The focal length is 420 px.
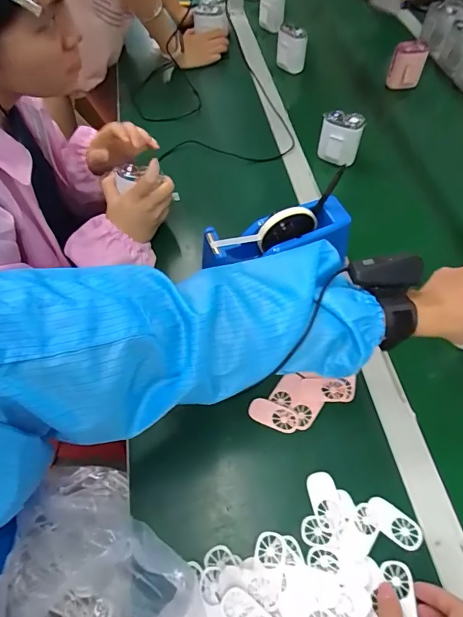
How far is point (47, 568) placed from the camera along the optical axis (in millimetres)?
421

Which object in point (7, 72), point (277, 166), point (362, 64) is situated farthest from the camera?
point (362, 64)

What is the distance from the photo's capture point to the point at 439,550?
424 mm

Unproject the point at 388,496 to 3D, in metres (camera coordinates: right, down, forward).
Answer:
(0.168, 0.202, 0.455)

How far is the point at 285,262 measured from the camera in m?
0.435

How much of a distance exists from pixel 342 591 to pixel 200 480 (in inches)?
6.86

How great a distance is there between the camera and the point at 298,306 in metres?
0.392

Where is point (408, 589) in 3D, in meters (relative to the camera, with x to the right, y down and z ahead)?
(0.166, 0.264, 0.398)

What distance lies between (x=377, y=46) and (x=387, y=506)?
51.71 inches

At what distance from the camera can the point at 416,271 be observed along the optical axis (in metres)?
0.429

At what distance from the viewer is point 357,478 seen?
46.4 cm

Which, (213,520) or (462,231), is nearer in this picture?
(213,520)

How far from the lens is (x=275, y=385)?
520 mm

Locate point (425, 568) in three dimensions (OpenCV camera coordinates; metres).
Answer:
(0.189, 0.254, 0.414)

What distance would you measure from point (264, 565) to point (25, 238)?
0.474 m

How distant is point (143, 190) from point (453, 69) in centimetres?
82.4

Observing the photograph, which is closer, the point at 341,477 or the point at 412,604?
the point at 412,604

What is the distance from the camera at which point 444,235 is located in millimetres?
960

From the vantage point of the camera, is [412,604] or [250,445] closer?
[412,604]

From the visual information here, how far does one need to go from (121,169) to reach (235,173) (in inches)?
9.95

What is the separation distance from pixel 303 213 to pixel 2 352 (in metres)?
0.403

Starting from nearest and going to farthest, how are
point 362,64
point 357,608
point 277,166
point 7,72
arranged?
point 357,608, point 7,72, point 277,166, point 362,64

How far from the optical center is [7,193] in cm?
50.2
